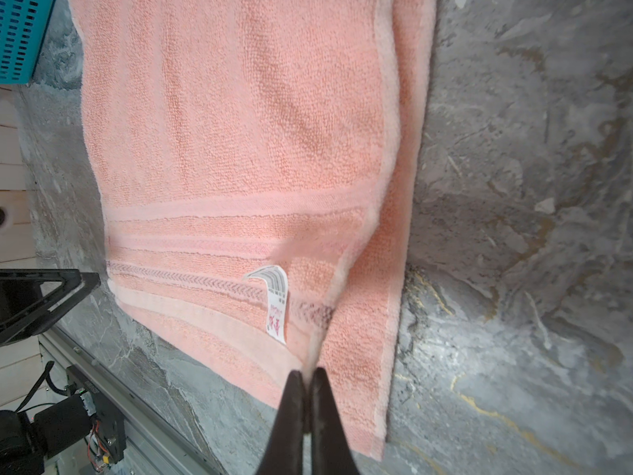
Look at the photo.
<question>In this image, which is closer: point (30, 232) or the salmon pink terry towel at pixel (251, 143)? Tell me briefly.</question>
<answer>That would be the salmon pink terry towel at pixel (251, 143).</answer>
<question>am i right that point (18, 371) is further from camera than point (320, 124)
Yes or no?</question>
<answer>yes</answer>
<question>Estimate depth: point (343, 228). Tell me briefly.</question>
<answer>That's 14.2 centimetres.</answer>
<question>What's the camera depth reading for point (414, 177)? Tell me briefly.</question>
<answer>The camera is 12.8 centimetres from point (414, 177).</answer>
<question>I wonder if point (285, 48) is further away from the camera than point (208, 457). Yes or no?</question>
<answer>no</answer>
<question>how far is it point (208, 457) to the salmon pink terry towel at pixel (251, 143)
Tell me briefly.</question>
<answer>Roughly 28.2 centimetres in a straight line.</answer>
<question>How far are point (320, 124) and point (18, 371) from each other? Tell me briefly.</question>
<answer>About 83.7 centimetres apart.</answer>
